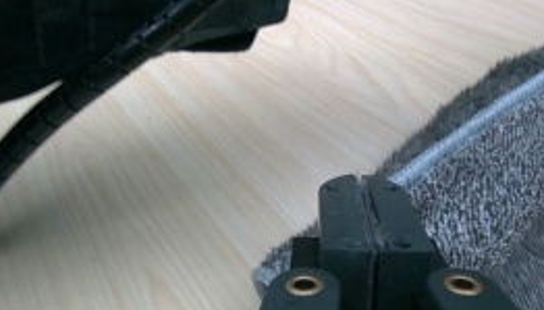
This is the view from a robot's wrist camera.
please estimate depth for the surface at column 327, row 123
Roughly is fine. Don't use digits. Two hundred seventy-eight millimetres
Does the camera see the surface at column 289, row 90 at a greater distance than the surface at column 534, row 248? Return a boolean. True
Next: the surface at column 67, row 182 or the surface at column 293, row 277, which is closer to the camera? The surface at column 293, row 277
Quick one: depth of the surface at column 229, row 123? Roughly is fine. Don't use digits. Two hundred eighty-nine millimetres
